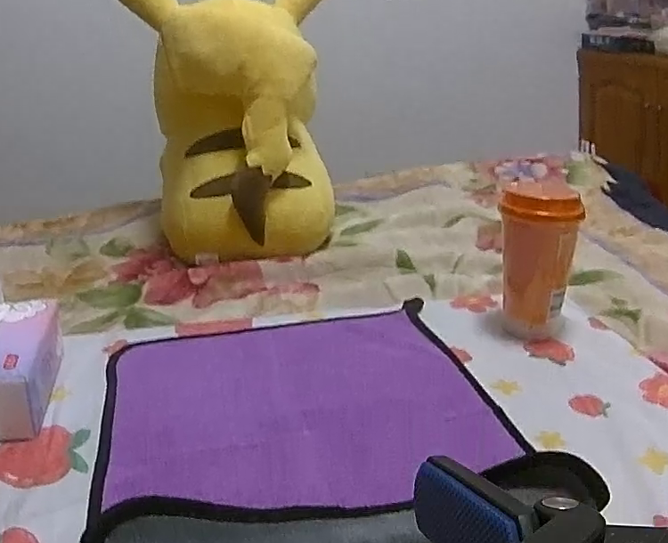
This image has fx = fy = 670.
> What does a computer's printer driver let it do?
Communicate with a printer
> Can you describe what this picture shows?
A yellow plush toy faces away on a flowery cover, with a purple cloth with black edging, an orange lidded cup and a pastel box in front of it.
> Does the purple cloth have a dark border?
Yes, a black one.
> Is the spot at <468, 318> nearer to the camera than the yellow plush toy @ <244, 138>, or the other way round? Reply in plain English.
In the comparison between the yellow plush toy @ <244, 138> and the spot at <468, 318>, the closer to the camera is the spot at <468, 318>.
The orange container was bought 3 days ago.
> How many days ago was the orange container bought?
3 days ago
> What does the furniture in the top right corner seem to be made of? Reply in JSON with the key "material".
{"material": "wood"}
